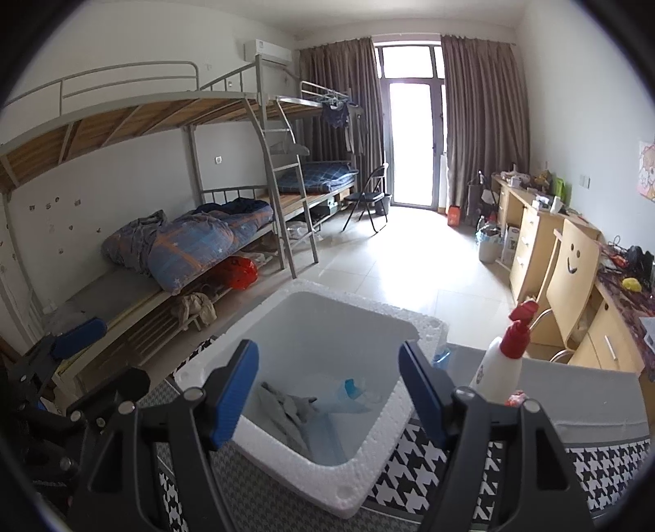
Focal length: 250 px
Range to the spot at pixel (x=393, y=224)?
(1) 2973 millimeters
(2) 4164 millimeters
1
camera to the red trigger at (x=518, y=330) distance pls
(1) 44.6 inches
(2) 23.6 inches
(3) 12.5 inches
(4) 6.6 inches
4
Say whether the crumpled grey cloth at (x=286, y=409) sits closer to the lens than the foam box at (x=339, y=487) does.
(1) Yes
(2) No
2
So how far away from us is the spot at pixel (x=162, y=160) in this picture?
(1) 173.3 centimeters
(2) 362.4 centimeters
1
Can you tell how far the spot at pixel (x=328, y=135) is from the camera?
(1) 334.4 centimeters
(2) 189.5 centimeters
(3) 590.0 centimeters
1
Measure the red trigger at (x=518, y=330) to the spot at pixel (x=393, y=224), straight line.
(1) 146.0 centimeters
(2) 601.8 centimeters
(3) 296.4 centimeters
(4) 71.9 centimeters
3
